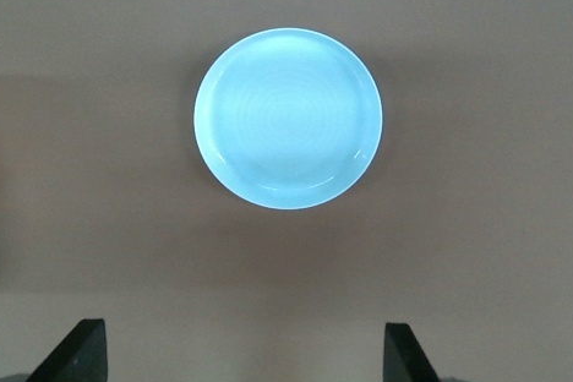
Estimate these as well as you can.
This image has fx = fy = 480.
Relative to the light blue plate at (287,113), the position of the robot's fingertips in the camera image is lower.
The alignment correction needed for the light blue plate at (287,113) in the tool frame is 2.0 centimetres right and 7.1 centimetres up.
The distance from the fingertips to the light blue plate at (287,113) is 33.1 centimetres.
